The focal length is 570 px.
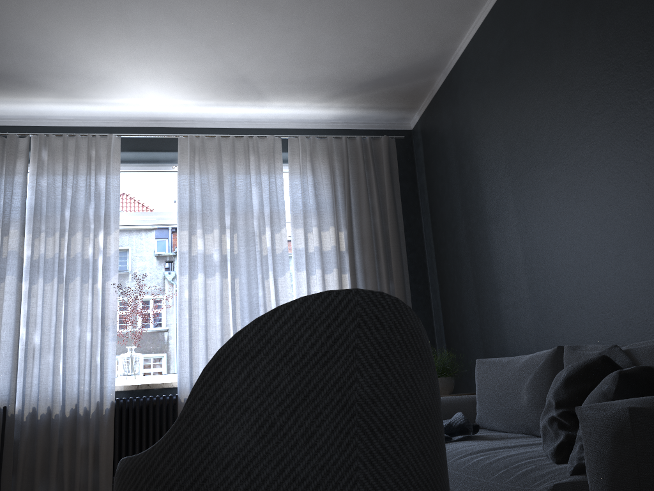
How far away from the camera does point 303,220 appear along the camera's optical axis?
4547mm

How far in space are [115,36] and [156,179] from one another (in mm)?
1432

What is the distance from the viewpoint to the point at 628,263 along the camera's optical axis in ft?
7.92

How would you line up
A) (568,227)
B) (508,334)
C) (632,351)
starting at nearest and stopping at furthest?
(632,351), (568,227), (508,334)

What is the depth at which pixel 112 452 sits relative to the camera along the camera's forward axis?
13.0ft

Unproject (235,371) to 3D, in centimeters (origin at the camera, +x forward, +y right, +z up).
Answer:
(85, -14, -18)

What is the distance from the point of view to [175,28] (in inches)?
143

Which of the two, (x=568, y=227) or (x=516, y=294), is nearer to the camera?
(x=568, y=227)

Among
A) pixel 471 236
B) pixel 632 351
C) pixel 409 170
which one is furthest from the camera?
pixel 409 170

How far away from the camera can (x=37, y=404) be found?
3.90 m

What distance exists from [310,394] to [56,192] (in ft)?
13.4

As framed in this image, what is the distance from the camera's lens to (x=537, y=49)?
3.06 metres

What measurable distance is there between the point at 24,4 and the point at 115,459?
298 centimetres

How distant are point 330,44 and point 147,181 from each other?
6.60ft

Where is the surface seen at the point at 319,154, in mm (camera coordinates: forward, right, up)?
(4746, -67, 839)

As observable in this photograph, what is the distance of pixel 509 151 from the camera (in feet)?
11.1

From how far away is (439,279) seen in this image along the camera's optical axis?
4594mm

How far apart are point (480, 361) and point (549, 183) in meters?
1.03

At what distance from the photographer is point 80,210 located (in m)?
4.32

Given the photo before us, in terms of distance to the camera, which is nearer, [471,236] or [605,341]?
[605,341]

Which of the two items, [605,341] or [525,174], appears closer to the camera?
[605,341]

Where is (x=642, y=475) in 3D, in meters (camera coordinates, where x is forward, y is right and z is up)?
(1.14, 0.64, -0.45)

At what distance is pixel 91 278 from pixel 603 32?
3.61m
